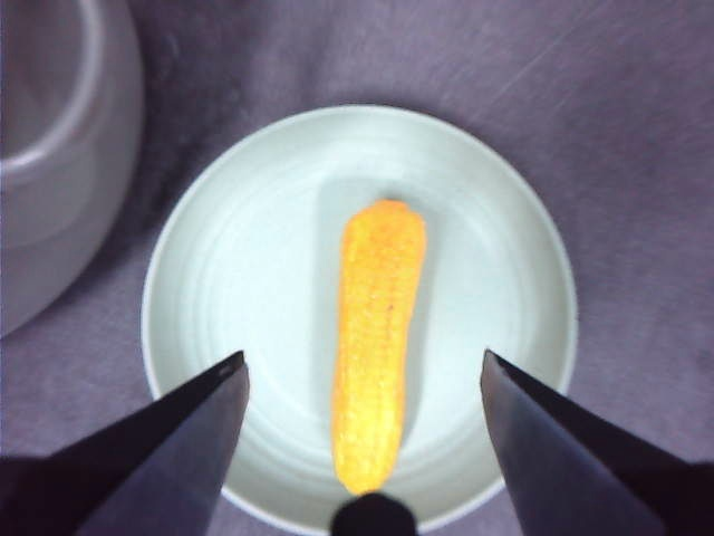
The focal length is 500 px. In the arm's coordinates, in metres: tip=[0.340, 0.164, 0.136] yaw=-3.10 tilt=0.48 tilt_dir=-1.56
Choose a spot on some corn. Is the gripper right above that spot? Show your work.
Corn: pixel (378, 336)
Where the gripper would land: (360, 347)
Gap right in the picture ≈ 0.007 m
Gap up in the picture ≈ 0.005 m
Picture right, in the arm's axes = (cos(yaw), sin(yaw)) = (cos(-3.10), sin(-3.10)) = (-0.999, -0.042)
Picture up, in the arm's axes = (-sin(yaw), cos(yaw)) = (0.042, -0.999)
Move = gap right × picture right + gap up × picture up = 0.007 × (-0.999, -0.042) + 0.005 × (0.042, -0.999) = (-0.007, -0.005) m
New position = tip + move = (0.340, 0.164) + (-0.007, -0.005) = (0.333, 0.159) m
Distance to move = √((-0.007)² + (-0.005)²) = 0.009 m
Lined up (within 0.02 m)? 0.009 < 0.02, so yes
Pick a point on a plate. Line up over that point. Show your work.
Plate: pixel (224, 269)
Where the gripper would land: (360, 347)
Gap right in the picture ≈ -0.069 m
Gap up in the picture ≈ 0.036 m
Picture right, in the arm's axes = (cos(yaw), sin(yaw)) = (cos(-3.10), sin(-3.10)) = (-0.999, -0.042)
Picture up, in the arm's axes = (-sin(yaw), cos(yaw)) = (0.042, -0.999)
Move = gap right × picture right + gap up × picture up = -0.069 × (-0.999, -0.042) + 0.036 × (0.042, -0.999) = (0.070, -0.033) m
New position = tip + move = (0.340, 0.164) + (0.070, -0.033) = (0.410, 0.131) m
Distance to move = √(0.070² + (-0.033)²) = 0.077 m
Lined up to begin with (within 0.02 m)? 0.077 ≥ 0.02, so no
